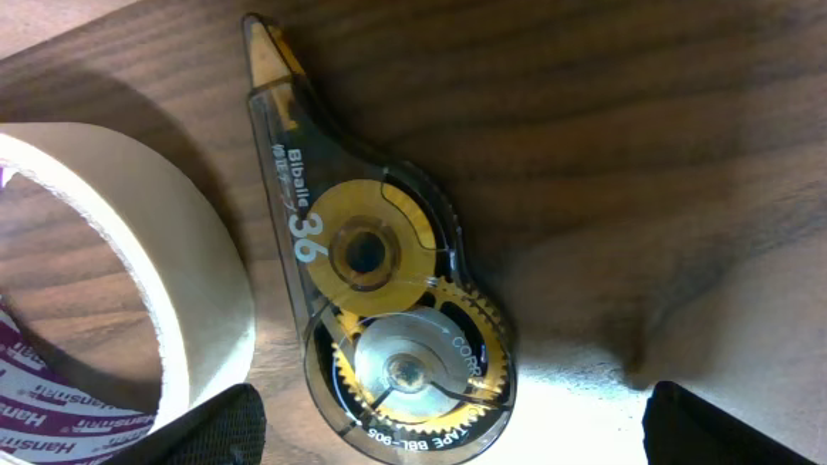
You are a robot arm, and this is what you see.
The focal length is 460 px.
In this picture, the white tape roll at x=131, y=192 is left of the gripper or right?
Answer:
Left.
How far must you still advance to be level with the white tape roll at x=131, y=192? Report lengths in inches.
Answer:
Approximately 0.8 inches.
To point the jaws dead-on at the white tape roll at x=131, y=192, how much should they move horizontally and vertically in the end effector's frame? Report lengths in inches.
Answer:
2.6 inches left and 1.7 inches up.
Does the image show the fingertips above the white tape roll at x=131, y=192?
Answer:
No.
